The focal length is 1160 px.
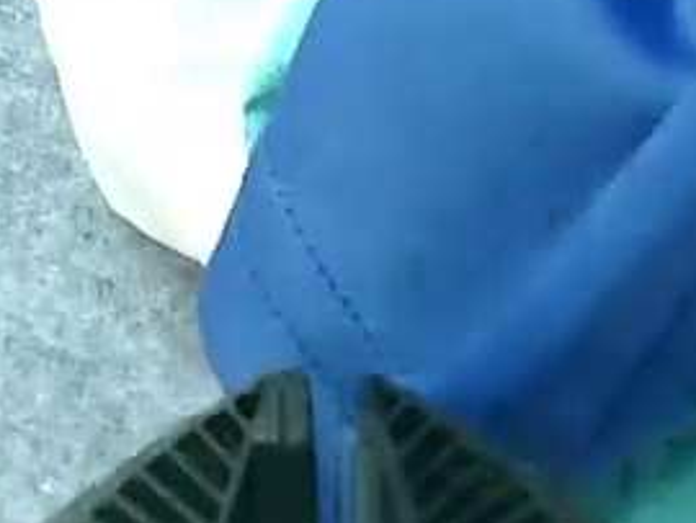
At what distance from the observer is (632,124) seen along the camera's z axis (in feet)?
0.379

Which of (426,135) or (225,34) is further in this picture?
(225,34)

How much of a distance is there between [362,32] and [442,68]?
12mm

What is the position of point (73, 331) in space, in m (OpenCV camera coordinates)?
(-0.050, 0.012, 0.213)

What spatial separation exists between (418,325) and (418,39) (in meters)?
0.032

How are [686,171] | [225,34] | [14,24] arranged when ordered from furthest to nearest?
1. [14,24]
2. [225,34]
3. [686,171]

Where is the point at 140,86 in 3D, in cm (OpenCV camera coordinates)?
(-3.0, -2.6, 17.0)

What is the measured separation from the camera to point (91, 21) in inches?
6.67

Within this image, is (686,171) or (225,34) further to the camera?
(225,34)

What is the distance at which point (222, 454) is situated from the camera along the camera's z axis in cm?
11.3

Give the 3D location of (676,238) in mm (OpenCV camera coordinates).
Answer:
(33, -2, 116)

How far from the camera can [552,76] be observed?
11.9 cm

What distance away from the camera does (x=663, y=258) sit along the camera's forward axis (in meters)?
0.118

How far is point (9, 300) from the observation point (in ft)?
0.705

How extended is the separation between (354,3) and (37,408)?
115 millimetres

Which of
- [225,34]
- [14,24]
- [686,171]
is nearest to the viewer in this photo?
[686,171]

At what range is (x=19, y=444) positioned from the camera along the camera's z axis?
217 mm

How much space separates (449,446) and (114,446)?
0.113 metres

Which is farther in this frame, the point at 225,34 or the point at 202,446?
the point at 225,34

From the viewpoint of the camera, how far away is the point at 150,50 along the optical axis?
0.548 feet

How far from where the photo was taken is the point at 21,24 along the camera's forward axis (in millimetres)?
209

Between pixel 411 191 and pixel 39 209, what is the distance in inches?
3.98
